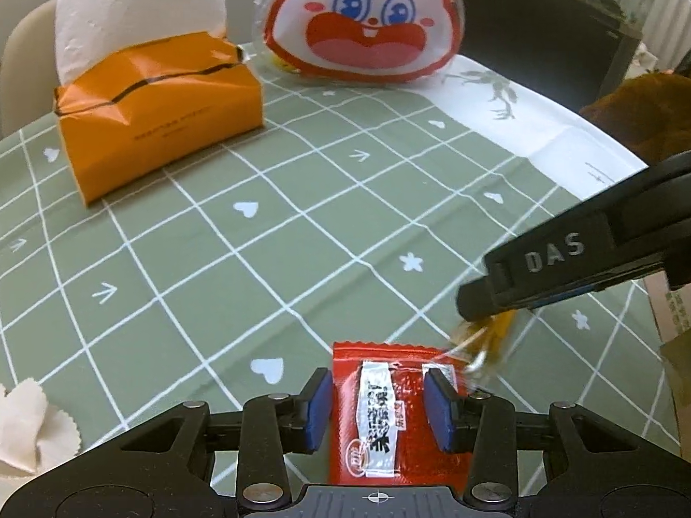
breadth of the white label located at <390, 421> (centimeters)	1.4
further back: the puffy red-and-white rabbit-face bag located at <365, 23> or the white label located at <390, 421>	puffy red-and-white rabbit-face bag
